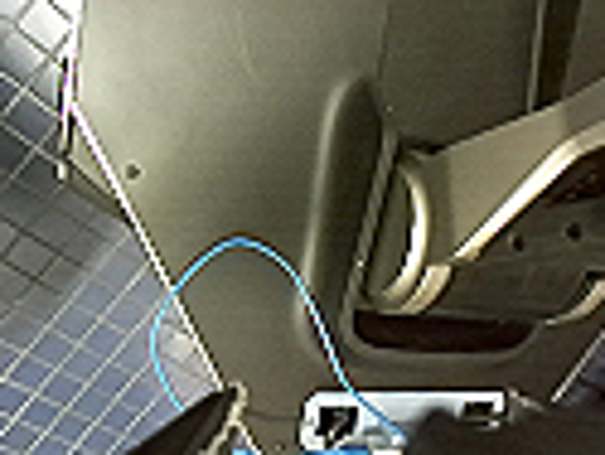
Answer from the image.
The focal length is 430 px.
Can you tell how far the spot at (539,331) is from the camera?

Roughly 42.3 cm

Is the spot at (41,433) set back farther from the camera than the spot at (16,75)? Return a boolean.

True

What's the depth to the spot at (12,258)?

Roughly 57.8 cm

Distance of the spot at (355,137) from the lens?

Roughly 33.8 cm

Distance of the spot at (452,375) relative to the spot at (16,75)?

Roughly 61.0 cm

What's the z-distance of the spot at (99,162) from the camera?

Roughly 30.3 cm

